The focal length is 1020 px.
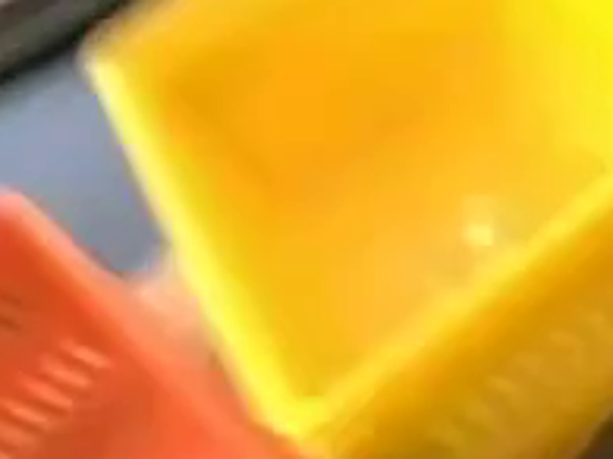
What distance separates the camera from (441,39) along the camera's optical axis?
0.973 feet

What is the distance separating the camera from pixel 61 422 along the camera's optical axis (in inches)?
11.97

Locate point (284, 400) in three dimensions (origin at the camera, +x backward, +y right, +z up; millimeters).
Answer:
(-176, -3, -29)

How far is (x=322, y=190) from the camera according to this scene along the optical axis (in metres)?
0.306

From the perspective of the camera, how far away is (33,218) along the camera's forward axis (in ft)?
0.917

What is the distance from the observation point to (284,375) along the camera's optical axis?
0.185 meters

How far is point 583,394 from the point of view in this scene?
20.1 centimetres

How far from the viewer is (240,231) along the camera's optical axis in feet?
0.820

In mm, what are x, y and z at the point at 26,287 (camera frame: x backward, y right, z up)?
(-290, -69, -15)

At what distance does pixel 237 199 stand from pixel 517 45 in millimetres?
90

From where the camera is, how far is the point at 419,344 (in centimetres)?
16.8

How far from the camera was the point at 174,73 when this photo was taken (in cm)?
28.3

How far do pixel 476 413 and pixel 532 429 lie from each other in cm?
2.2

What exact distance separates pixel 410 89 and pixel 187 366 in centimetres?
11.9

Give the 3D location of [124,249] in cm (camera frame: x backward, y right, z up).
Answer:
(-43.4, -6.8, -0.9)

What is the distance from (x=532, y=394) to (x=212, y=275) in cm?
6.5
